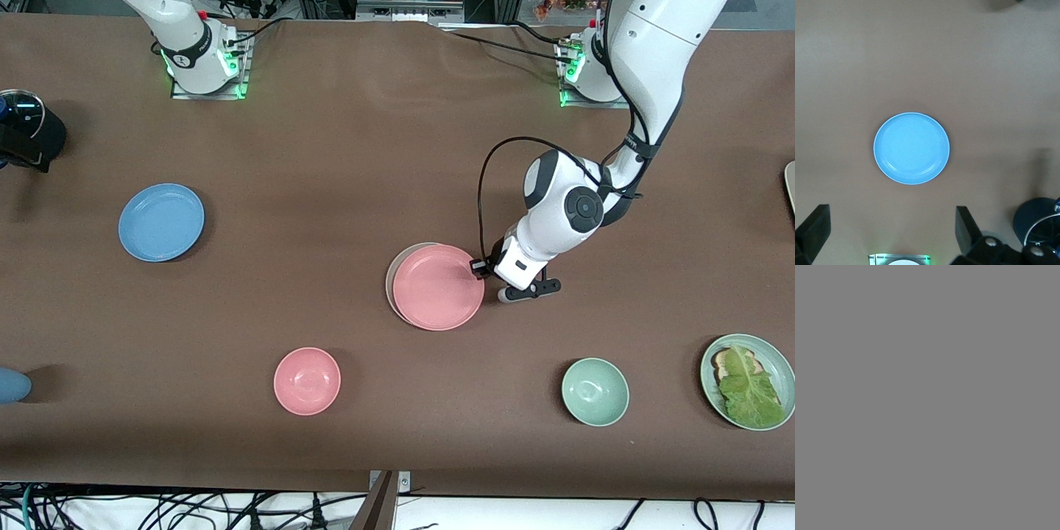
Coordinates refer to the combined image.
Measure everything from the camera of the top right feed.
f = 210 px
The lateral move that lines the hand up with the blue plate at <911, 148> is 22 millimeters right.
The fingertips would draw even with the blue plate at <911, 148> after a forward move of 416 millimeters.
